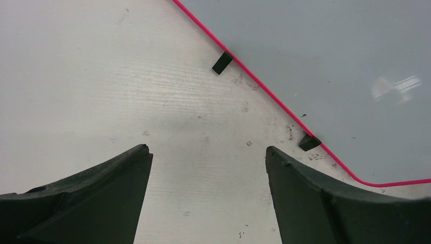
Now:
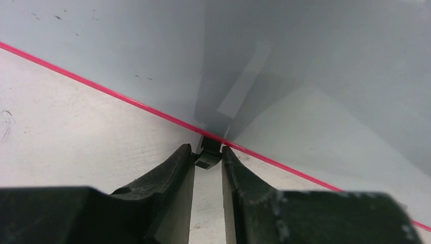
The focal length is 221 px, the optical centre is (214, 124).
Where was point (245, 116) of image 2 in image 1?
[246, 55]
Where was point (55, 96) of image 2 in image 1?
[154, 11]
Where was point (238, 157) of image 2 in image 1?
[236, 80]
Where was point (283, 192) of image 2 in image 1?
on the gripper
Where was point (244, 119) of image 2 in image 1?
[245, 57]
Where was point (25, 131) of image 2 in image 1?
[130, 22]
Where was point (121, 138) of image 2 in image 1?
[177, 44]
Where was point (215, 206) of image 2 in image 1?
[214, 106]
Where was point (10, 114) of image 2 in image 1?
[128, 11]
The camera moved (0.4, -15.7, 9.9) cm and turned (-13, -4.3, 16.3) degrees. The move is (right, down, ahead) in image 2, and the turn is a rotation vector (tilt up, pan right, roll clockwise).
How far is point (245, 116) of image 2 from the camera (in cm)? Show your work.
Match in image 1: (246, 55)
Lens distortion: small
Without the rotation = (246, 55) rotated by (13, 4.3, -16.3) degrees = (236, -16)
Disparity in y = -16 - 116 = -132 px
Pixels from centre = -16 - 124 = -140 px
Depth = (focal length * move down - pixels from centre * move ahead) / disparity = (221 * (-15.7) - (-140) * 9.9) / (-132) = (-3469.7 - (-1386)) / (-132) = -2083.7 / (-132) = 15.8 cm
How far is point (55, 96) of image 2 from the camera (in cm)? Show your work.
Match in image 1: (154, 11)
Lens distortion: small
Without the rotation = (154, 11) rotated by (13, 4.3, -16.3) degrees = (124, -34)
Disparity in y = -34 - 96 = -130 px
Pixels from centre = -34 - 124 = -158 px
Depth = (focal length * move down - pixels from centre * move ahead) / disparity = (221 * (-15.7) - (-158) * 9.9) / (-130) = (-3469.7 - (-1564.2)) / (-130) = -1905.5 / (-130) = 14.7 cm
